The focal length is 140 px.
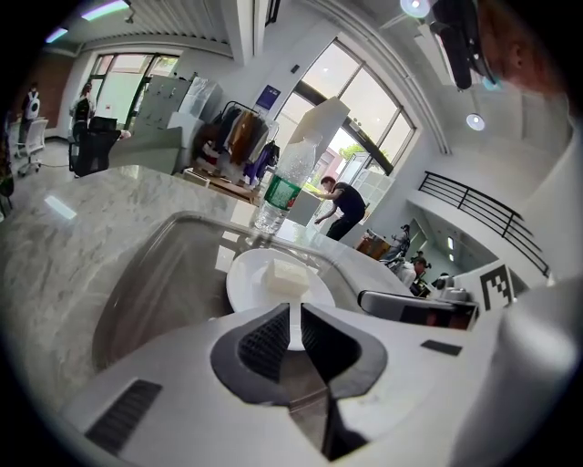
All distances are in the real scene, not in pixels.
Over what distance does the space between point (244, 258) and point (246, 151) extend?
2.546 m

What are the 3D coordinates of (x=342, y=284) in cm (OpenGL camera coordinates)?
(11.1, -11.3, -28.5)

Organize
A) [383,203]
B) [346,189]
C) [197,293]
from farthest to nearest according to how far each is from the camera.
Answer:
[383,203], [346,189], [197,293]

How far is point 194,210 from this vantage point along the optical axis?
0.223m

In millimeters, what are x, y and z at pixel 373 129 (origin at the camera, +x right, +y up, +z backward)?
(2165, 2793, -2833)

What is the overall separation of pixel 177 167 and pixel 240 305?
8.150 ft

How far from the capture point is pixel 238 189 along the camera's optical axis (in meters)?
2.077

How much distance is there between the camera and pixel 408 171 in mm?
3323

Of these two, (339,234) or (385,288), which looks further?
(339,234)

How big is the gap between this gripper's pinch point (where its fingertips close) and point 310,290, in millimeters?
106

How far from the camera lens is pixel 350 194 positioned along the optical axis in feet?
5.785

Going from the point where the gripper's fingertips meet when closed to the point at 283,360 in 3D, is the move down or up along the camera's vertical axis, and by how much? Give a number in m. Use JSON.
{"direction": "down", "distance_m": 0.069}

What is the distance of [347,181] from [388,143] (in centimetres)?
181.5

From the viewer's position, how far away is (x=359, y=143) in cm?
293.2

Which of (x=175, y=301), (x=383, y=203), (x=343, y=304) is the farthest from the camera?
(x=383, y=203)

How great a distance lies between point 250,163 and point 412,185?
4.905 m

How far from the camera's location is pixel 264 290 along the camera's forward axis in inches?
6.63

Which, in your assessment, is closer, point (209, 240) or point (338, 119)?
point (209, 240)

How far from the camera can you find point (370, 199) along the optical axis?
2661mm

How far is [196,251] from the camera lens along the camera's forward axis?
157 millimetres

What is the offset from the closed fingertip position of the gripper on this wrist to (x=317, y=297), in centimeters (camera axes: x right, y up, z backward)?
(3.0, -4.6, -8.8)

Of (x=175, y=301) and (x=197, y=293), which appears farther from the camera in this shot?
(x=197, y=293)

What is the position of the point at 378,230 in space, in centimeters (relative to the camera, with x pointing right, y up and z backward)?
(285.8, 10.1, -416.0)

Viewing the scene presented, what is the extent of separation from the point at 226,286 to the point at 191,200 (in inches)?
8.62

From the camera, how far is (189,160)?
71.21 inches

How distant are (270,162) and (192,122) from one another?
1.462 metres

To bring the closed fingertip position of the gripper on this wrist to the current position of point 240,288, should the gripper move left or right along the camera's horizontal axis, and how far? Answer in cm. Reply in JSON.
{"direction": "left", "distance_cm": 6.7}
